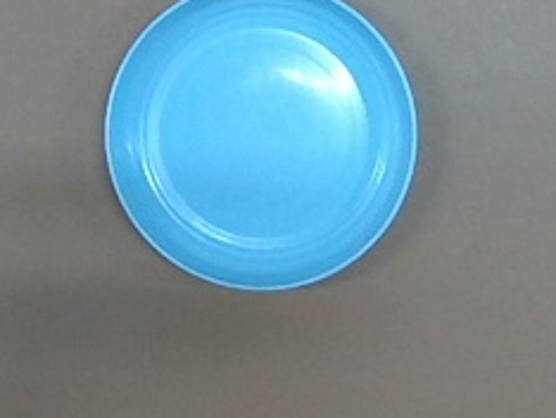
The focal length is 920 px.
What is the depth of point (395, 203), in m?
0.581
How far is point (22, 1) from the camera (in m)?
0.602
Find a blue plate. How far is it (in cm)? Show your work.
Pixel: (260, 117)
Edge pixels: (105, 134), (417, 134)
Size in pixels = 417 - 105 = 312 px
True size ~ 19.7 cm
Depth = focal length * true size / size in pixels = 920 * 19.7 / 312 = 58.1 cm
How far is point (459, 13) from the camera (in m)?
0.599
